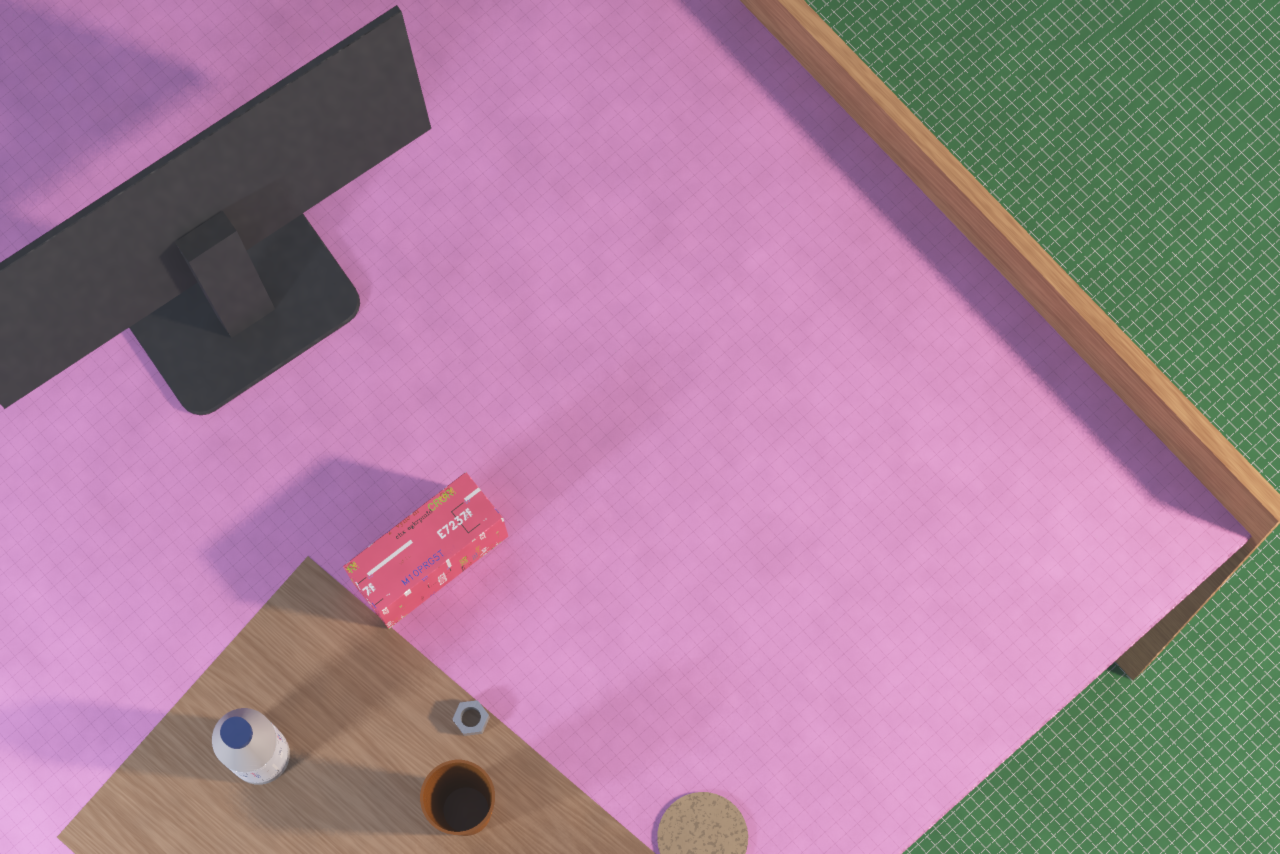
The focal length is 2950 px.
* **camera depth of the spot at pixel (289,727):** 3.01 metres
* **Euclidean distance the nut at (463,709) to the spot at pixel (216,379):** 0.44 metres
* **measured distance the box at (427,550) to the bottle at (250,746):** 0.27 metres
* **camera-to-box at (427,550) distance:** 2.96 metres
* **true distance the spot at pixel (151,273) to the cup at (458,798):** 0.61 metres
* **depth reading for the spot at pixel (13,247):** 3.14 metres
